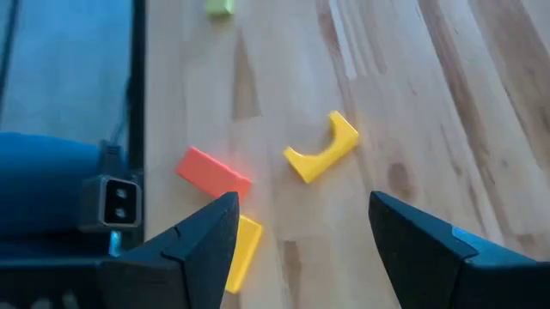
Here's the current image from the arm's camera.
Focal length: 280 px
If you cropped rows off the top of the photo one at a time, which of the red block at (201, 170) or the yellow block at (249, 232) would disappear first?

the red block

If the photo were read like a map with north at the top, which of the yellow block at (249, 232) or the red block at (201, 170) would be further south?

the yellow block

